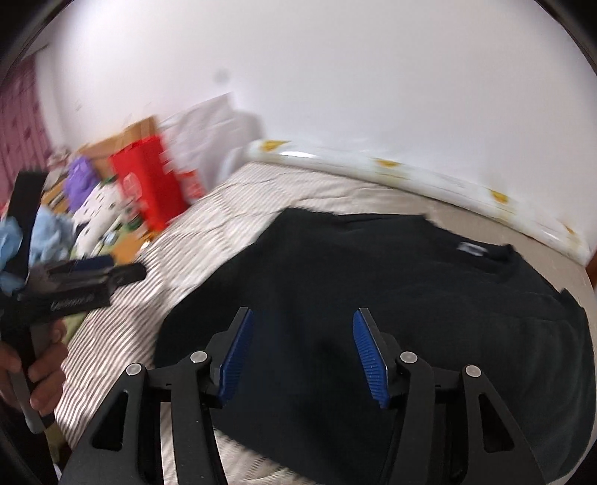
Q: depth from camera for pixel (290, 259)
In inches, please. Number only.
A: 10.0
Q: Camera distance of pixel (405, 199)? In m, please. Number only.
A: 0.348
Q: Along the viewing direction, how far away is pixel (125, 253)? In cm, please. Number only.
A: 53.4
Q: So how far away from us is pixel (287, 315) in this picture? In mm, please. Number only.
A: 210
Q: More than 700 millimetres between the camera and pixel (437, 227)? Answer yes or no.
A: No
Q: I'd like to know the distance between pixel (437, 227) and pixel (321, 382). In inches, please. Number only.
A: 10.4
